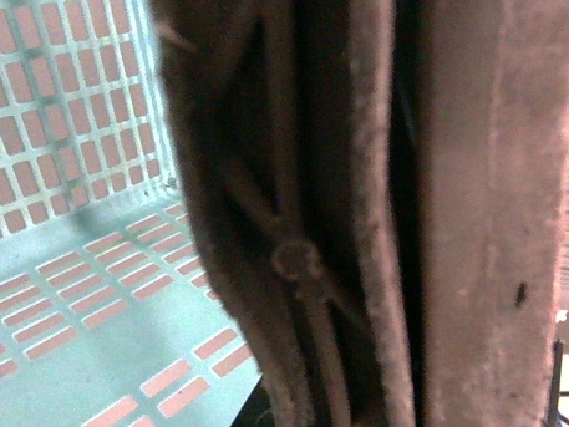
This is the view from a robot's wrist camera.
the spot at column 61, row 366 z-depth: 10 inches.
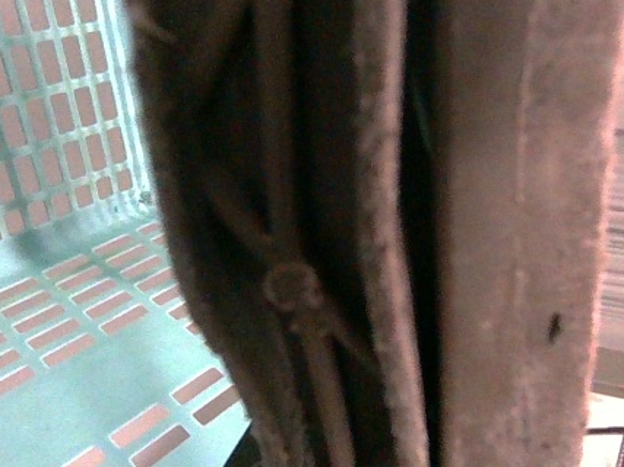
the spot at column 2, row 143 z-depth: 12 inches.
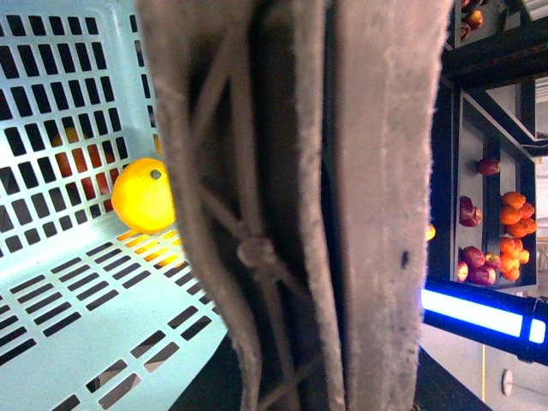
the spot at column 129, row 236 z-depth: 13 inches.
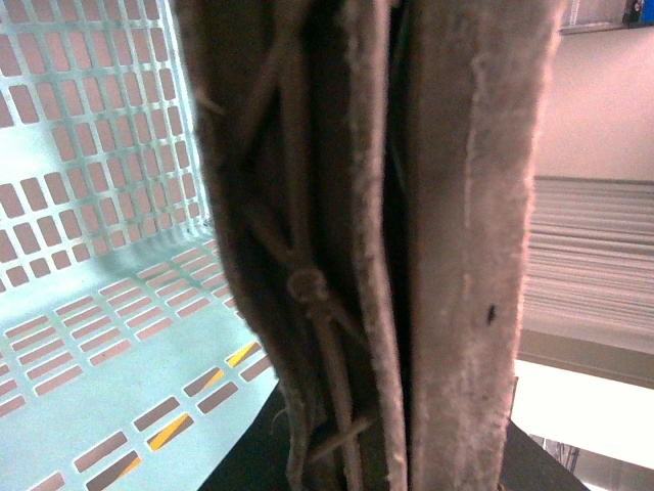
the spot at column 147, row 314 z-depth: 11 inches.
